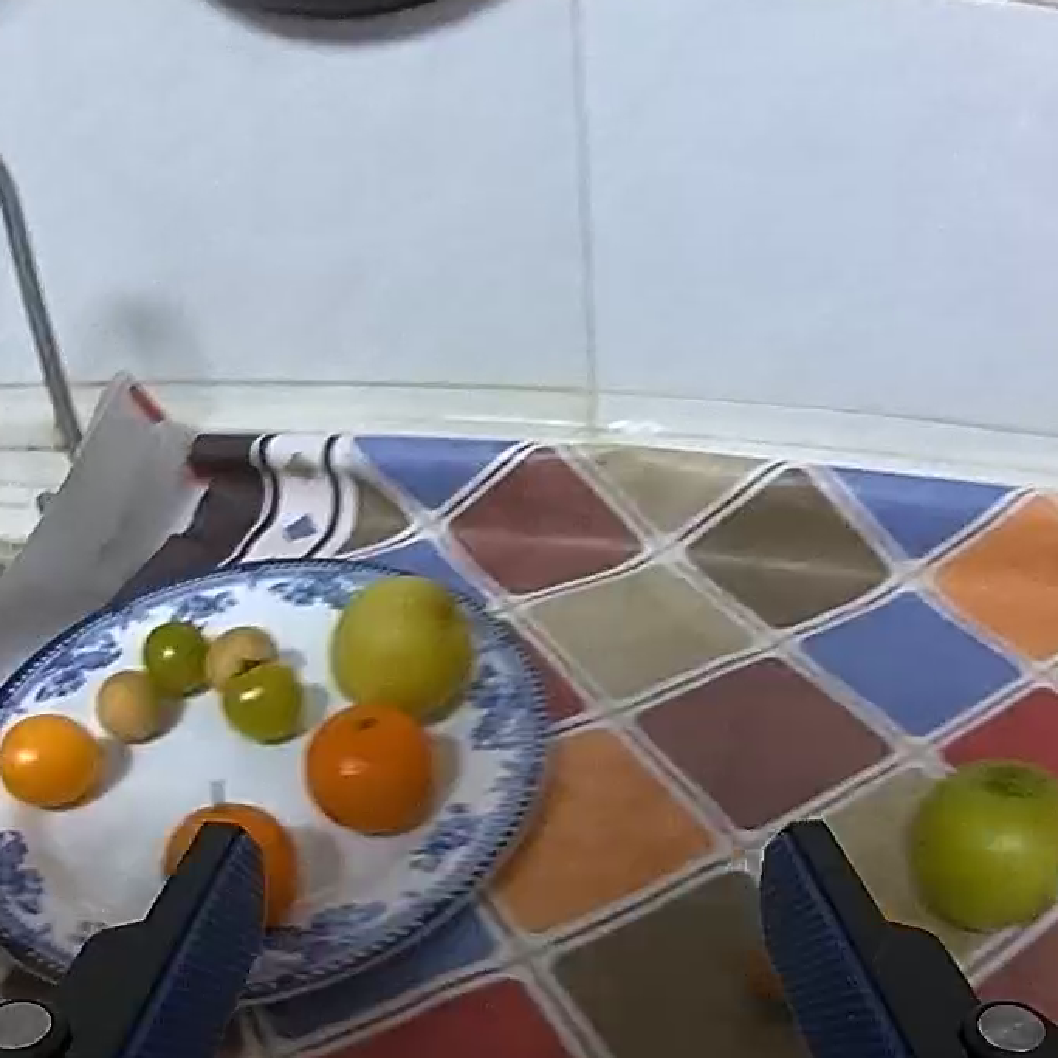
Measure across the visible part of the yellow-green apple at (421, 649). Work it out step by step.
True size: about 5.0 cm
Edge pixels: (334, 624), (474, 665)
Size in pixels = sqrt((474 - 334)^2 + (665 - 624)^2) = 146 px
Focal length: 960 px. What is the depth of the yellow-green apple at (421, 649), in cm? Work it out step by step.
Distance = focal length * true size / size in pixels = 960 * 5.0 / 146 = 32.9 cm
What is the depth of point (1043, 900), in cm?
22.5
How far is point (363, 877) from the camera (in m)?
0.275
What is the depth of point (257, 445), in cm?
45.0
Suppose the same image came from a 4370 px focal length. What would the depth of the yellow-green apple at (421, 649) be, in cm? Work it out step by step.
Distance = focal length * true size / size in pixels = 4370 * 5.0 / 146 = 149.7 cm
